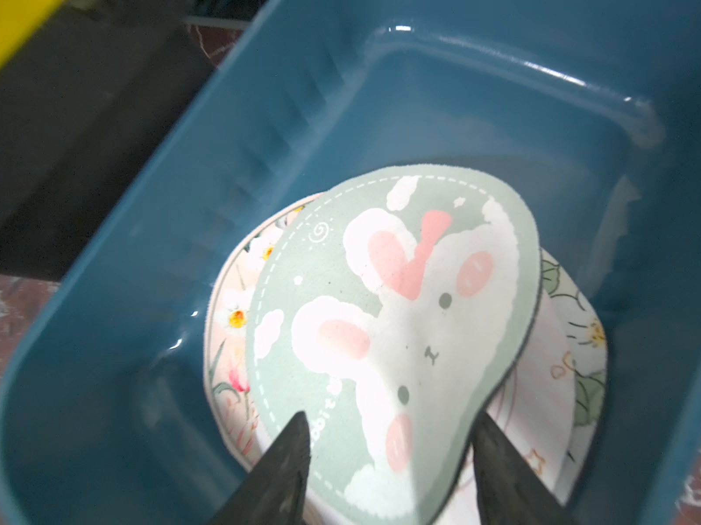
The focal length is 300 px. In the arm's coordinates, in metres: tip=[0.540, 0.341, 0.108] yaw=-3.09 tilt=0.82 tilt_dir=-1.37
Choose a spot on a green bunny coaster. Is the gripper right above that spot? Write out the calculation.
Green bunny coaster: pixel (384, 319)
Going straight down, the gripper lands at: (403, 409)
Gap right in the picture ~ -0.012 m
Gap up in the picture ~ 0.041 m
Picture right, in the arm's axes = (cos(yaw), sin(yaw)) = (cos(-3.09), sin(-3.09)) = (-0.999, -0.052)
Picture up, in the arm's axes = (-sin(yaw), cos(yaw)) = (0.052, -0.999)
Move = gap right * picture right + gap up * picture up = -0.012 * (-0.999, -0.052) + 0.041 * (0.052, -0.999) = (0.014, -0.040) m
New position = tip + move = (0.540, 0.341) + (0.014, -0.040) = (0.554, 0.301) m
Length of the move = sqrt(0.014**2 + (-0.040)**2) = 0.042 m
Lined up (within 0.02 m)? 0.042 >= 0.02, so no
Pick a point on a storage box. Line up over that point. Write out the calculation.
Storage box: pixel (110, 273)
Going straight down, the gripper lands at: (403, 409)
Gap right in the picture ~ -0.153 m
Gap up in the picture ~ 0.060 m
Picture right, in the arm's axes = (cos(yaw), sin(yaw)) = (cos(-3.09), sin(-3.09)) = (-0.999, -0.052)
Picture up, in the arm's axes = (-sin(yaw), cos(yaw)) = (0.052, -0.999)
Move = gap right * picture right + gap up * picture up = -0.153 * (-0.999, -0.052) + 0.060 * (0.052, -0.999) = (0.156, -0.052) m
New position = tip + move = (0.540, 0.341) + (0.156, -0.052) = (0.696, 0.289) m
Length of the move = sqrt(0.156**2 + (-0.052)**2) = 0.164 m
Lined up before the move (within 0.02 m)? 0.164 >= 0.02, so no
